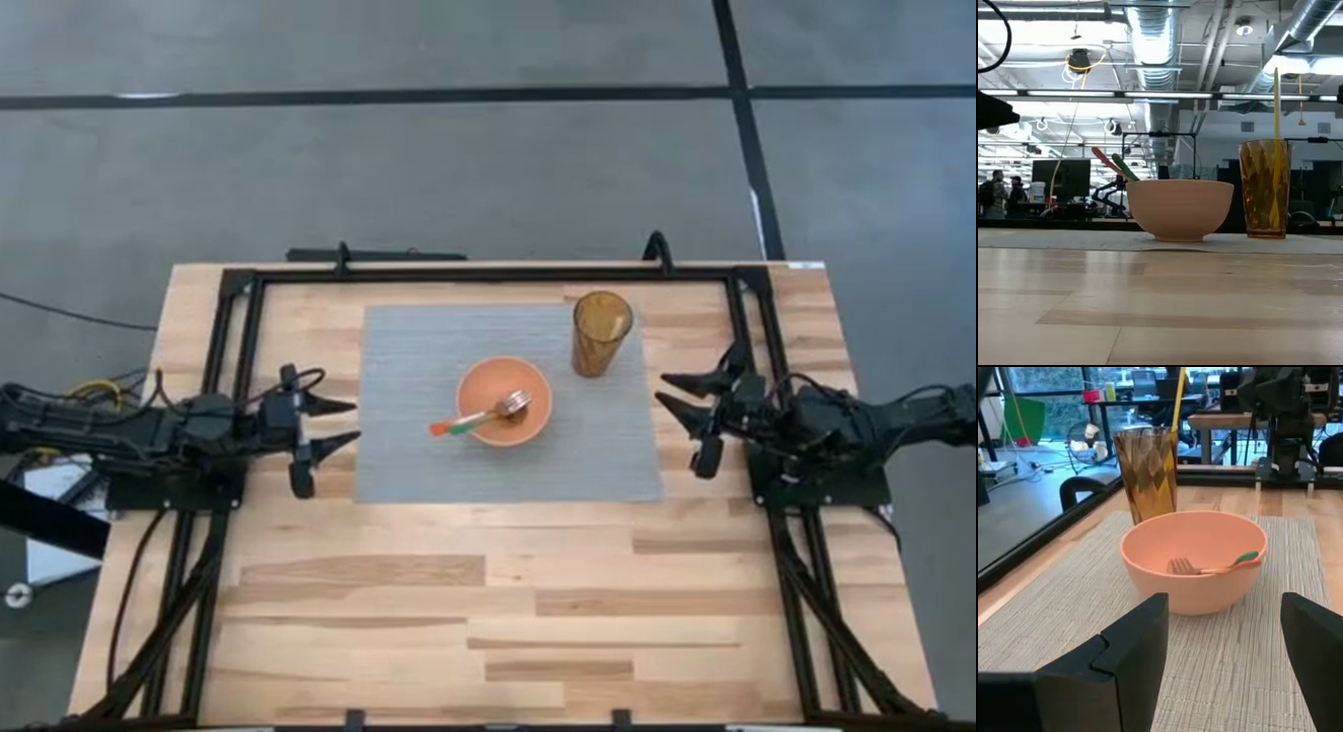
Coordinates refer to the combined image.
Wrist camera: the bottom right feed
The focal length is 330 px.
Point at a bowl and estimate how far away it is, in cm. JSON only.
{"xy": [1194, 560], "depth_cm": 39.7}
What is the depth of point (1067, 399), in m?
4.527
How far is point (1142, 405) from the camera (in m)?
4.071
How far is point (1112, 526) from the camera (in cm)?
55.9
